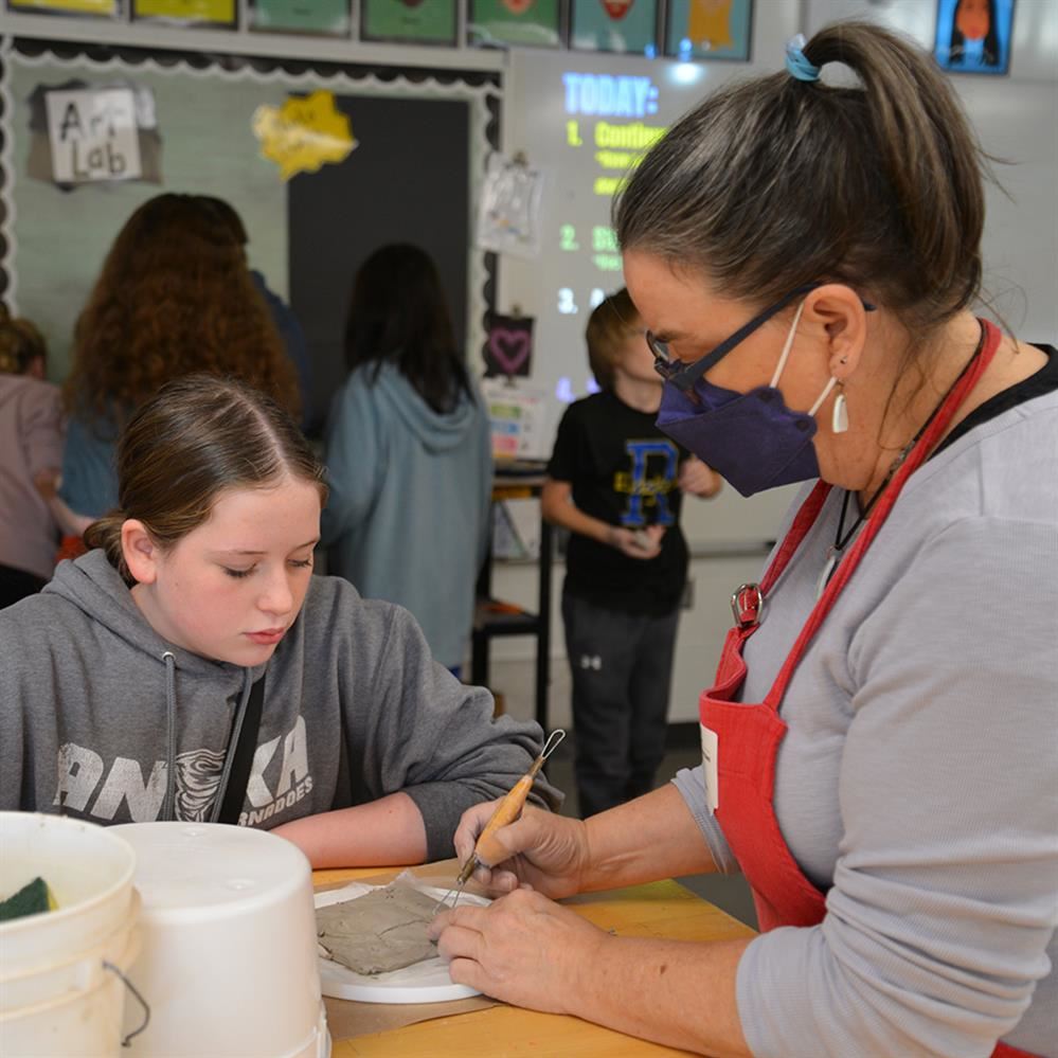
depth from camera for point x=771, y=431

Around 119.7 cm.

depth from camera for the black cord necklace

Around 121.1 cm.

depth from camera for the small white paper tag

Around 124.0 cm.

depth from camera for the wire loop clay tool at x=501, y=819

Around 131.7 cm.

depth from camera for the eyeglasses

Around 117.9 cm.

